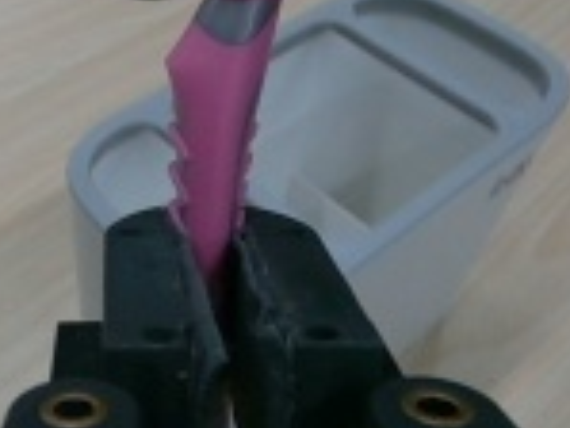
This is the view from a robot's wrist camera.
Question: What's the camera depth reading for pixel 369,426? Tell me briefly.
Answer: Around 73 mm.

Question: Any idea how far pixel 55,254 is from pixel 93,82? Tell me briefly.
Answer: Estimated: 113 mm.

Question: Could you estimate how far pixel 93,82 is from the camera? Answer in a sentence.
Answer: Its depth is about 407 mm.

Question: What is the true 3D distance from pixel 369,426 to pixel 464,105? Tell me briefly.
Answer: About 192 mm apart.

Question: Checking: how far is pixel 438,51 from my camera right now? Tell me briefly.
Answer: Looks like 288 mm.

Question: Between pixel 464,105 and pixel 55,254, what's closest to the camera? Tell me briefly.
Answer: Pixel 464,105, it seems.

